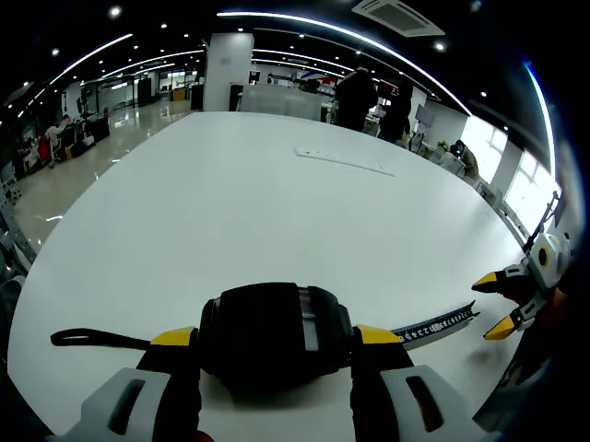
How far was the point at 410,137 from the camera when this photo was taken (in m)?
3.002

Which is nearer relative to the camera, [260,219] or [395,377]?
[395,377]

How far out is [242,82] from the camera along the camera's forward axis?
411.4cm

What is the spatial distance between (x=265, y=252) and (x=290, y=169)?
0.704 ft

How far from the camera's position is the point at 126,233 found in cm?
18.5

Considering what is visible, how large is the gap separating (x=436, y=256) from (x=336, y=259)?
0.198 meters

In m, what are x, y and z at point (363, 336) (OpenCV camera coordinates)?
(0.040, 0.053, 0.084)

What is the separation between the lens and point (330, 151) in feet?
1.652

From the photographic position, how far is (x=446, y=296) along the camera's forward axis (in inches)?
7.69

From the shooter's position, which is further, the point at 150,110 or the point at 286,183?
the point at 150,110

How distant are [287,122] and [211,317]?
78.7cm

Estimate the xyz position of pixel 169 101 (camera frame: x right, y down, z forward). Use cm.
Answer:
(-353.8, -398.3, 415.0)

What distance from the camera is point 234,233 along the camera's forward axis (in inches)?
8.60

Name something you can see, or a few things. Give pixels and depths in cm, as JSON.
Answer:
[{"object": "tape measure", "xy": [275, 326], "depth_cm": 7.3}]

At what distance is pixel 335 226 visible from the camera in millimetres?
258

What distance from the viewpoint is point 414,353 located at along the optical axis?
5.41 inches

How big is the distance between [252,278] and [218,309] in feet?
0.315

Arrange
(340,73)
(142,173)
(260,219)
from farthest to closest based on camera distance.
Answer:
(340,73), (142,173), (260,219)
